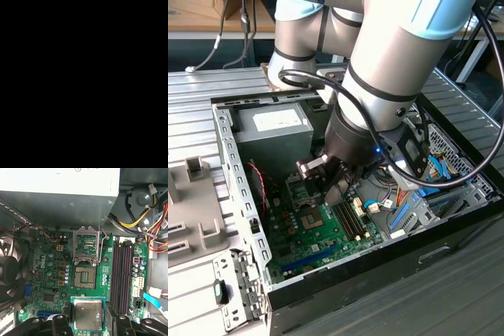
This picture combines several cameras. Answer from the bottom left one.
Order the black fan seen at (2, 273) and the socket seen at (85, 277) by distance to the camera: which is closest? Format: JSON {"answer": "black fan"}
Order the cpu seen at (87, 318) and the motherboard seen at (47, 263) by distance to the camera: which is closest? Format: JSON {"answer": "cpu"}
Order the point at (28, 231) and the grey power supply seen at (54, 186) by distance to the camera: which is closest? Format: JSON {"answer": "grey power supply seen at (54, 186)"}
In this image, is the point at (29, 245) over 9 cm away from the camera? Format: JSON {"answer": true}
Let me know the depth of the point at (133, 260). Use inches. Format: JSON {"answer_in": 10.5}
